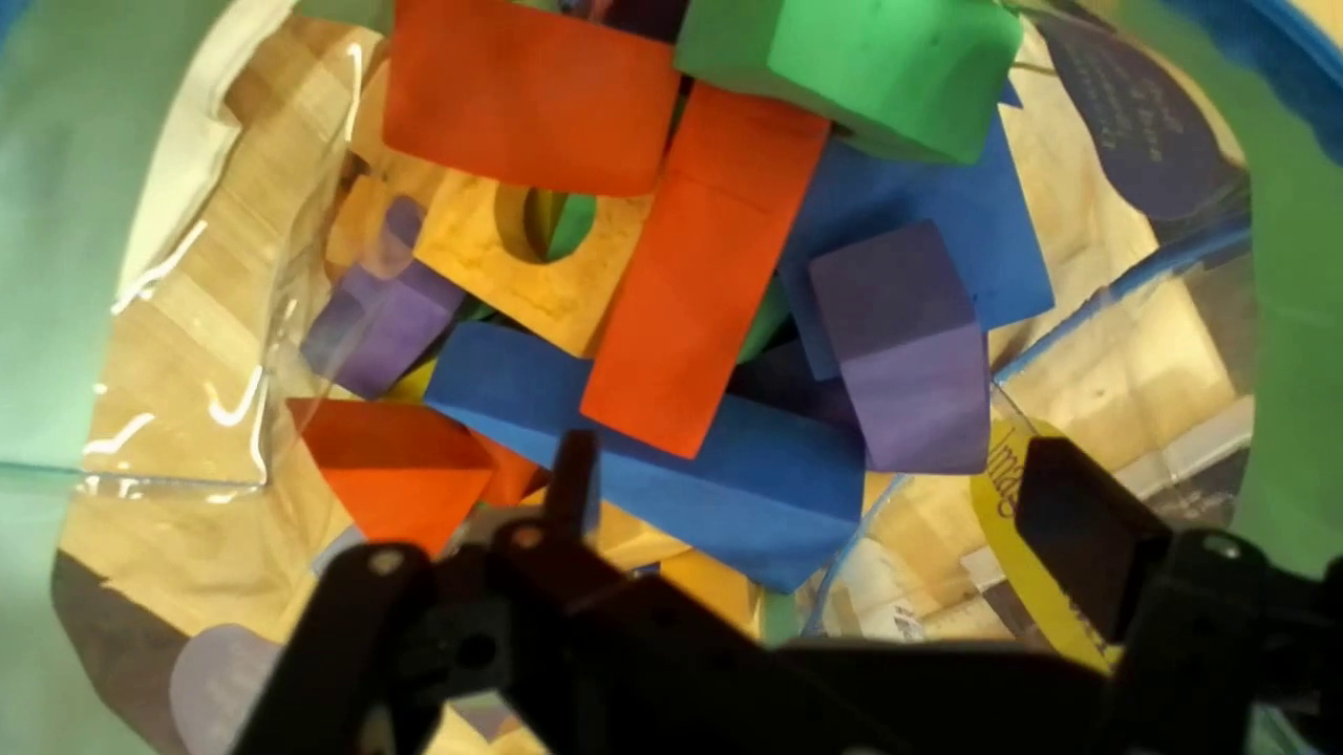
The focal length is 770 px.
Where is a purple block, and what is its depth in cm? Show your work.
Location: (908, 357)
Edges: (843, 385), (983, 331)
Size in the image = sqrt((983 - 843)^2 + (385 - 331)^2) = 150 px
True size: about 3.8 cm
Distance from the camera = focal length * true size / size in the image = 770 * 3.8 / 150 = 19.5 cm
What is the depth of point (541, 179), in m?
0.19
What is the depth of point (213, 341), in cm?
41.0
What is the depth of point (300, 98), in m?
0.36
